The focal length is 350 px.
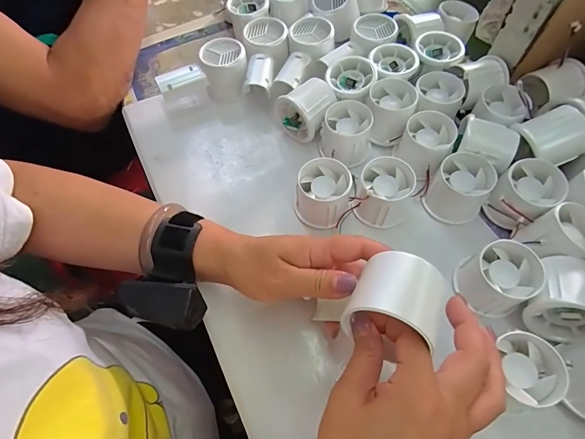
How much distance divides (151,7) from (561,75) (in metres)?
0.567

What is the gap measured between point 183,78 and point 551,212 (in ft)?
1.332

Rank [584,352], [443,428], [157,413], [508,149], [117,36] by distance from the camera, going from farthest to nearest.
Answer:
[117,36] > [508,149] > [157,413] > [584,352] > [443,428]

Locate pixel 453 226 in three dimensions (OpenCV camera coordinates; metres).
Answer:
(0.164, 0.007, 0.354)

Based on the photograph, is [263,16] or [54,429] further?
[263,16]

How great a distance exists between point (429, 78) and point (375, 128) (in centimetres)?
8.8

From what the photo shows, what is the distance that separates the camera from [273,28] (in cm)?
43.9

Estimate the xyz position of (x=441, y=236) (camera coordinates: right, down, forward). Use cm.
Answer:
(14.7, 1.7, 34.4)

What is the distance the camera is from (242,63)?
16.40 inches

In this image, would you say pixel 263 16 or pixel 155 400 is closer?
pixel 155 400

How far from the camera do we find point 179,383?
37.5 cm

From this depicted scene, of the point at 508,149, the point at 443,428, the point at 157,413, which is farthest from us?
the point at 508,149

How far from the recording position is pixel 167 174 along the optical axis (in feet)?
1.315

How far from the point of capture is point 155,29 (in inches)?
20.36

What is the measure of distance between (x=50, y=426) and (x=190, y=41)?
1.622ft

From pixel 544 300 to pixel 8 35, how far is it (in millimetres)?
564

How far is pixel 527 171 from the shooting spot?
332mm

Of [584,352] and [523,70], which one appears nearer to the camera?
[584,352]

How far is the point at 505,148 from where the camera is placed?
34.5 cm

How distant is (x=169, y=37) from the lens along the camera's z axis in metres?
0.520

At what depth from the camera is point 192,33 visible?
517 mm

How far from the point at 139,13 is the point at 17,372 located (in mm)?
423

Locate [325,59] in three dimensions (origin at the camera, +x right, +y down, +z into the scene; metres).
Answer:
(0.039, -0.192, 0.418)
